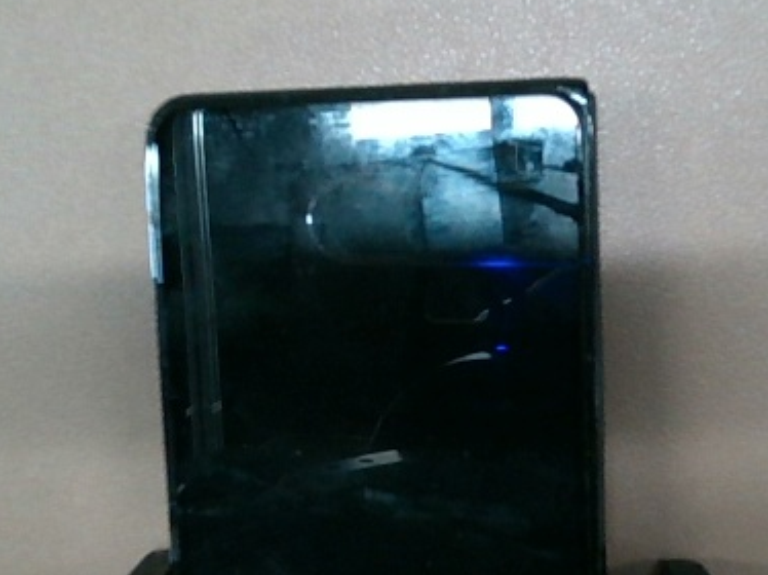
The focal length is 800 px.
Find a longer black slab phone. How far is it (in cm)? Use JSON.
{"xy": [374, 253], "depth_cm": 12.0}
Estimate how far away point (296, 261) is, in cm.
12.0
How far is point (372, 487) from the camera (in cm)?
12.3
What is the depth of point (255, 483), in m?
0.124
